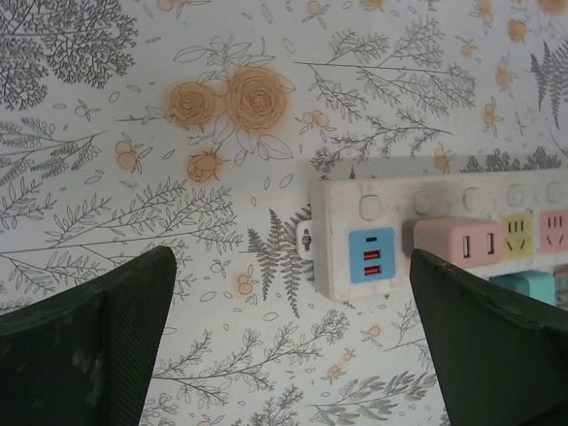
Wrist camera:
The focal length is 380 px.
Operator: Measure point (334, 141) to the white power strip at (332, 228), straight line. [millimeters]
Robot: 68
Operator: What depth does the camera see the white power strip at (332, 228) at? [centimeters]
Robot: 23.8
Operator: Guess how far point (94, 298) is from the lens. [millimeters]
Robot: 94
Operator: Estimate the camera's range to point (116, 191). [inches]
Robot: 8.9
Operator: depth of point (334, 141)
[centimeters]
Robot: 26.8
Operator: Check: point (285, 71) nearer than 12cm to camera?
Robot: no
